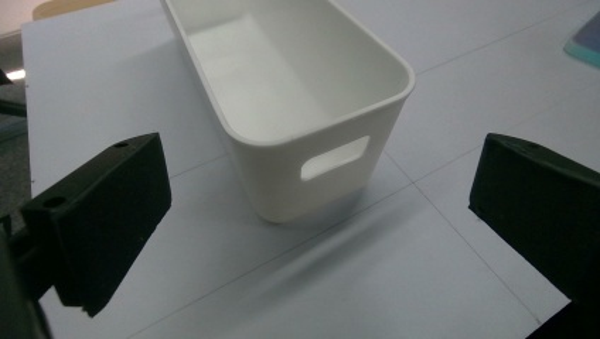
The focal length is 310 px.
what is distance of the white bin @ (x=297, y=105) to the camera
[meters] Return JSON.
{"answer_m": 0.269}
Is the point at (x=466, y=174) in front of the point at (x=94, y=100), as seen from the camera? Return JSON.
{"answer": true}
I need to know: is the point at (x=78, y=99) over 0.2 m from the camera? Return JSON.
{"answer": true}
